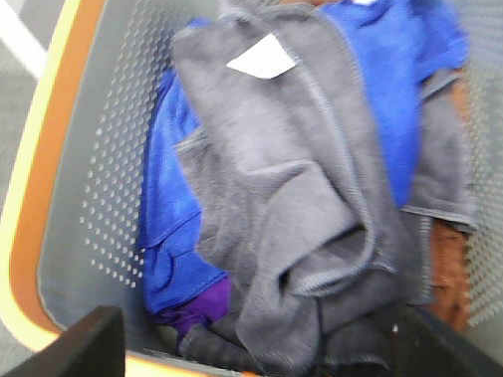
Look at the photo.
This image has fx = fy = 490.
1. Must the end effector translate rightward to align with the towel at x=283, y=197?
yes
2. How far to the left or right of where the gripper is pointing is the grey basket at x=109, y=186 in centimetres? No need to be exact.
10 centimetres left, roughly.
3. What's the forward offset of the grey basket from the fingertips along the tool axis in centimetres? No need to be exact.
About 22 centimetres.
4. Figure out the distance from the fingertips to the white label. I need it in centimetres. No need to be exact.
Close to 23 centimetres.
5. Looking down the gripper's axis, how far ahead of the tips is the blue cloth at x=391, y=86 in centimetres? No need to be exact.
29 centimetres ahead.
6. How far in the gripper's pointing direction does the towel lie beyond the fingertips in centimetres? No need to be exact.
17 centimetres forward.
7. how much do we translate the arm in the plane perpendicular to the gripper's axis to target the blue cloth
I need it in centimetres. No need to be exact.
Roughly 11 centimetres right and 3 centimetres up.
